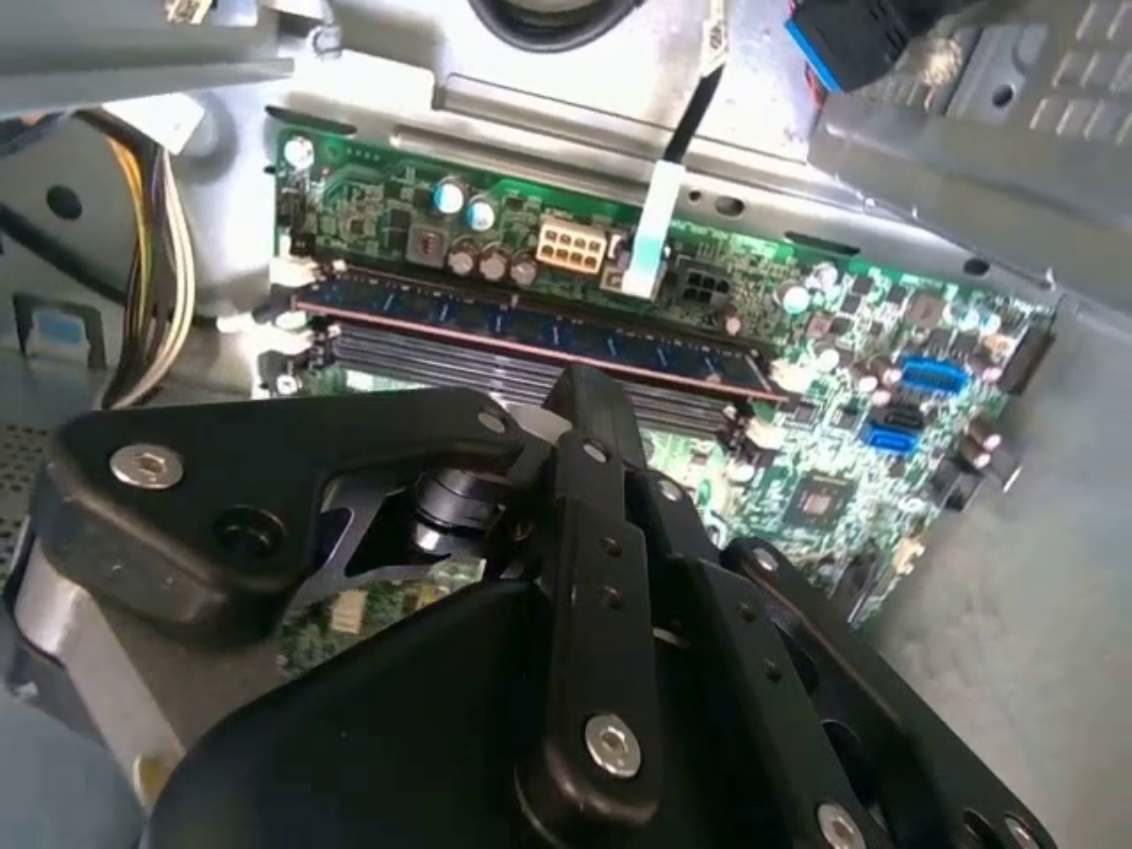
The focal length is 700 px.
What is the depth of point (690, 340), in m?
0.213
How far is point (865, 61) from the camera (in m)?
0.152
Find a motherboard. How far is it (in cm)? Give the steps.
Pixel: (819, 393)
Opposite edges: (293, 302), (1015, 477)
Size in the image = √((1015 - 293)² + (477 - 302)²) = 743 px
Real size ≈ 23.4 cm
Distance = focal length × real size / size in the image = 700 × 23.4 / 743 = 22.0 cm
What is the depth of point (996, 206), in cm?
12.2
